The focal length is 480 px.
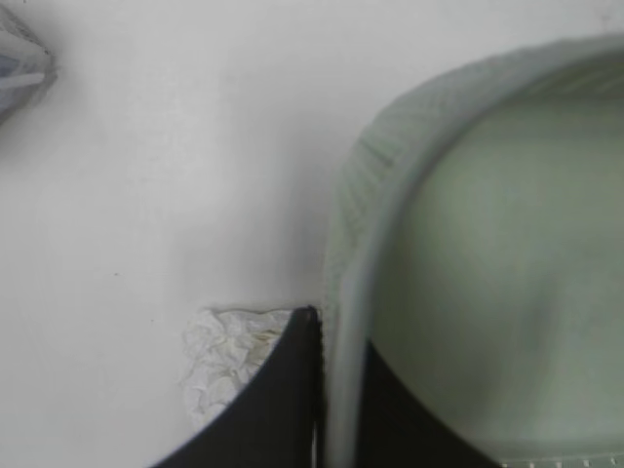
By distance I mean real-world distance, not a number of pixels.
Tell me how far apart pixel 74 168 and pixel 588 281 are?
21.6 cm

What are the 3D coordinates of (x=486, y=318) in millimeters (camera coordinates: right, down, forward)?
(62, 36, 175)

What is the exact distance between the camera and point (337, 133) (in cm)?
22.6

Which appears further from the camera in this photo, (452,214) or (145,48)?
(145,48)

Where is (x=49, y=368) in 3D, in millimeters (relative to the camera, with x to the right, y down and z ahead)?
(-124, 69, 225)

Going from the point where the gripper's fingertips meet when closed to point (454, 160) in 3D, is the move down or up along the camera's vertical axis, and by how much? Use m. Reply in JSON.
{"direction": "up", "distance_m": 0.053}

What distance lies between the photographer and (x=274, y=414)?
74 mm

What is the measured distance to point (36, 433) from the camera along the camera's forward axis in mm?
227

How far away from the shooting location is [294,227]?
0.23 m

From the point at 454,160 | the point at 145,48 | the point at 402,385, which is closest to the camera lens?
the point at 402,385

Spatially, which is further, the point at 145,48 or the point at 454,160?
the point at 145,48

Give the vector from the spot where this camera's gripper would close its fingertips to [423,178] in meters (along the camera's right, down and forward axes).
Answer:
(0.036, -0.047, 0.048)

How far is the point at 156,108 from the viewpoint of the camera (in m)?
0.21

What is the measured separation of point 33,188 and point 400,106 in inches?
6.57

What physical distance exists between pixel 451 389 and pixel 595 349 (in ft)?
0.19

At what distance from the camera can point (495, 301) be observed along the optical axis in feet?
0.57

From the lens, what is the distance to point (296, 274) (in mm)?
234

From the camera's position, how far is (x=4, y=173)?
209mm

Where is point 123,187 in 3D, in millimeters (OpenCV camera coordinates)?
(-87, -15, 218)

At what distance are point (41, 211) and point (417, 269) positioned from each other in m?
0.17

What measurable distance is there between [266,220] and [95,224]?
0.08m

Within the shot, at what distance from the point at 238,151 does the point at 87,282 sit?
92mm

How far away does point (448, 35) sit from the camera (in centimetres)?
22.5

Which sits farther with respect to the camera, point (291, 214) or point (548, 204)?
point (291, 214)

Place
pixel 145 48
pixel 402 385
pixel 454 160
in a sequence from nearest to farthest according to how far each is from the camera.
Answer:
pixel 402 385, pixel 454 160, pixel 145 48

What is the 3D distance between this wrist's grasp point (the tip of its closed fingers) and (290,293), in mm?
116

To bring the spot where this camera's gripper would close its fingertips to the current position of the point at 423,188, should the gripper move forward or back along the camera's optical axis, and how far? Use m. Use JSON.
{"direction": "forward", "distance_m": 0.047}
